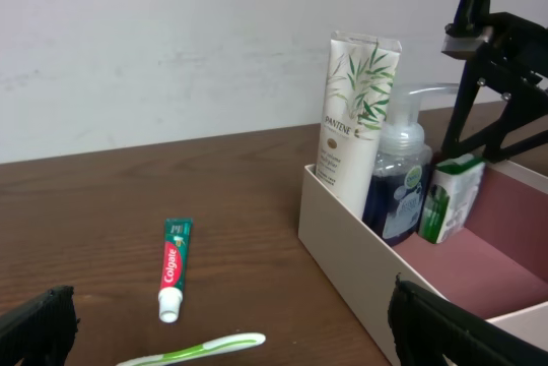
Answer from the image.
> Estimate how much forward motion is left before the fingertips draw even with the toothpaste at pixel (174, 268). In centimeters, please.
17.3
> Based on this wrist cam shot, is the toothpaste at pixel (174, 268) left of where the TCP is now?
yes
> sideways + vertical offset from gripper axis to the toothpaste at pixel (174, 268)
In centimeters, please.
4.9 to the left, 13.7 down
